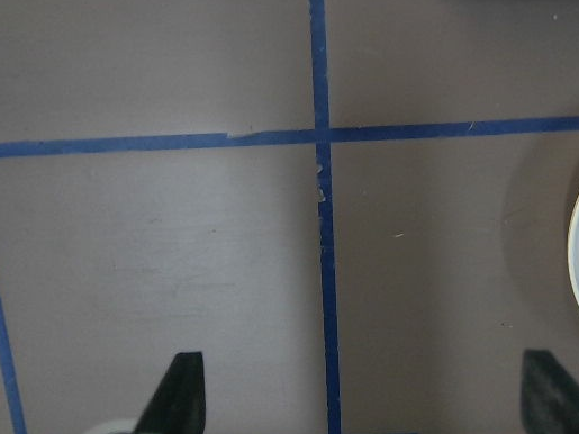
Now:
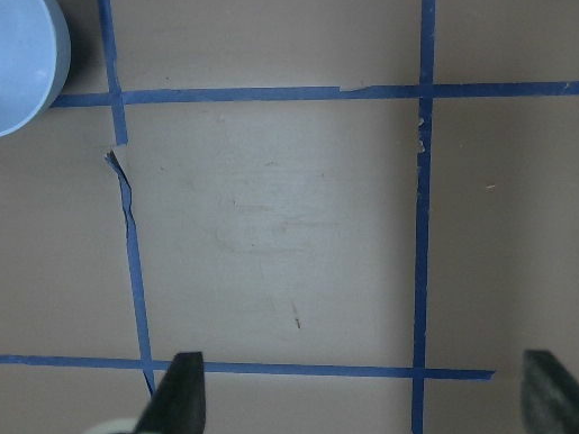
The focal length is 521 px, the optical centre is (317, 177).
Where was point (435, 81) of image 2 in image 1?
[332, 125]
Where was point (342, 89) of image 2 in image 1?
[229, 136]
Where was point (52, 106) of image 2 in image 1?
out of view
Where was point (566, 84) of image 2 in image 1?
[470, 125]
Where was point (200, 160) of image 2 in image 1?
[72, 220]
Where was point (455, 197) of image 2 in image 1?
[362, 249]
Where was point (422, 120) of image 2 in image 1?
[320, 167]
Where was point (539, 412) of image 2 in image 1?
on the gripper
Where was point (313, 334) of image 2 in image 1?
[214, 408]
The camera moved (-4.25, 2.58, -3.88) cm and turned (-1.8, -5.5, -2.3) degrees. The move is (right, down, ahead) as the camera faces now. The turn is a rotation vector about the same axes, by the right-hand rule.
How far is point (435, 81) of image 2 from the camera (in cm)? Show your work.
Same point in image 1: (332, 125)
Lens distortion: small
With the camera's turn undone = (332, 125) rotated by (1.8, 5.5, 2.3) degrees = (385, 110)
Parallax in x = 385 - 435 = -50 px
Pixels from centre = 385 - 317 = 68 px
Depth = (focal length * move right - pixels from centre * move ahead) / parallax = (521 * (-4.25) - 68 * (-3.88)) / (-50) = (-2214.25 - (-263.84)) / (-50) = -1950.41 / (-50) = 39.0 cm
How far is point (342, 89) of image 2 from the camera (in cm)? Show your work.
Same point in image 1: (229, 136)
Lens distortion: small
With the camera's turn undone = (229, 136) rotated by (1.8, 5.5, 2.3) degrees = (282, 118)
Parallax in x = 282 - 342 = -60 px
Pixels from centre = 282 - 317 = -35 px
Depth = (focal length * move right - pixels from centre * move ahead) / parallax = (521 * (-4.25) - (-35) * (-3.88)) / (-60) = (-2214.25 - 135.8) / (-60) = -2350.05 / (-60) = 39.2 cm
